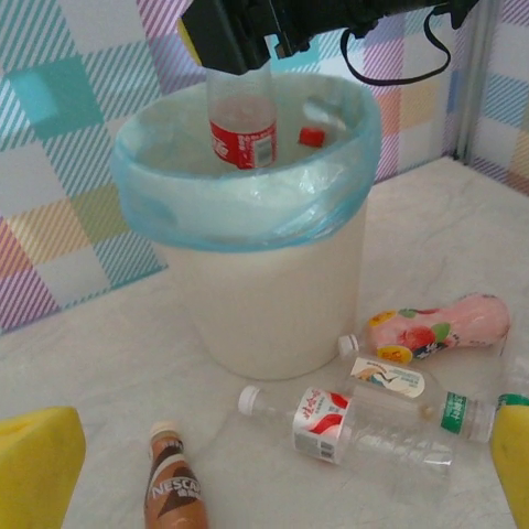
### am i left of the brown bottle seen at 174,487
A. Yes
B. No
B.

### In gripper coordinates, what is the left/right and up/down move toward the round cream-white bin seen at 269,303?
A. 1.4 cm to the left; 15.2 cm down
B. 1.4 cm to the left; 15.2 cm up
A.

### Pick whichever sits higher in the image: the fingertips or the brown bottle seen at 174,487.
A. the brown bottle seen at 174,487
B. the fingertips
B.

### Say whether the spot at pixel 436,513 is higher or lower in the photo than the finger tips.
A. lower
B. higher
A.

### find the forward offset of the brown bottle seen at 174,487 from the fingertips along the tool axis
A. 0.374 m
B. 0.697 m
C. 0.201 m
C.

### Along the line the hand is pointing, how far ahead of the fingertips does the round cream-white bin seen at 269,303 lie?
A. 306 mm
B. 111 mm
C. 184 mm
A.

